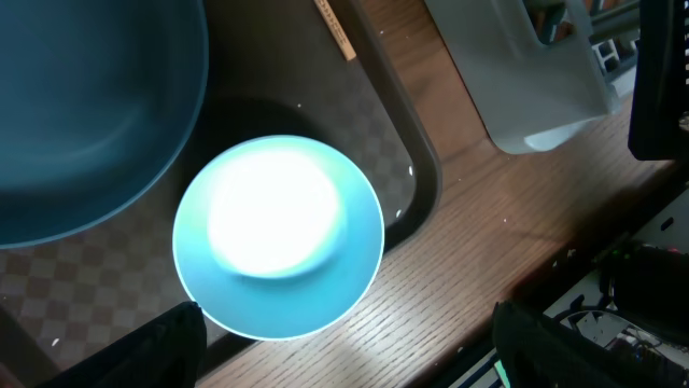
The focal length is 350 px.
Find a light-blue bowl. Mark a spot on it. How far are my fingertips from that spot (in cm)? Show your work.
Where the fingertips would meet: at (343, 318), depth: about 9.5 cm
Light-blue bowl: at (281, 307), depth: about 22.8 cm
Forward = object depth - fingertip depth = 22.8 - 9.5 = 13.3 cm
Right of the fingertips: about -4.2 cm
Down from the fingertips: about 4.0 cm
Total distance = sqrt(forward^2 + right^2 + down^2) = sqrt(13.3^2 + (-4.2)^2 + 4.0^2) = 14.5 cm
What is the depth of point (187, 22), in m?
0.186
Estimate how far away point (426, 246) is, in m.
0.278
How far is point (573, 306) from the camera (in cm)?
29.8
